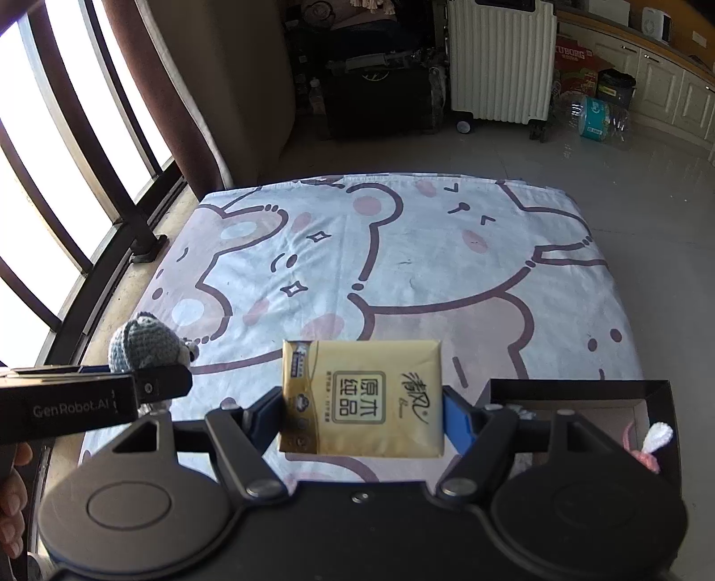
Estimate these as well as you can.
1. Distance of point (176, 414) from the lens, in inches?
Depth: 13.2 in.
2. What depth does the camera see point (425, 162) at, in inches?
Roughly 35.3 in.
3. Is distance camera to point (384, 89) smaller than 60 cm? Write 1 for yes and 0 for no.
0
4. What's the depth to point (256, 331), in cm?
38.9 cm, roughly.
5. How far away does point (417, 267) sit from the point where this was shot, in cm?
Roughly 41.8 cm from the viewpoint.
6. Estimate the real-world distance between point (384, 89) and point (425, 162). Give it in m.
Looks like 0.280 m.
